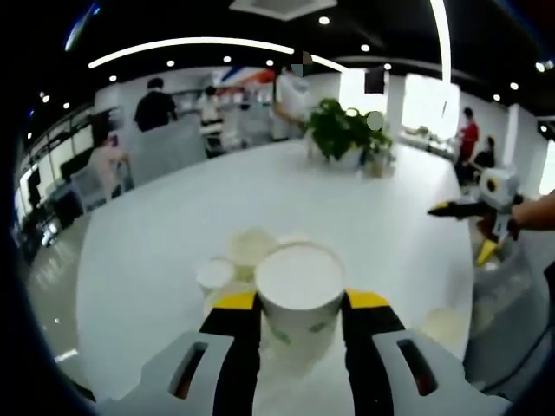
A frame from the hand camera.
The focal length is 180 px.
Between pixel (343, 78) and the potted plant at (347, 130), the one that comes first in depth is the potted plant at (347, 130).
Of pixel (165, 179) and the white table at (156, 251), the one sitting further away is pixel (165, 179).
The depth of pixel (216, 139) exceeds that of pixel (401, 273) by 198.7cm.
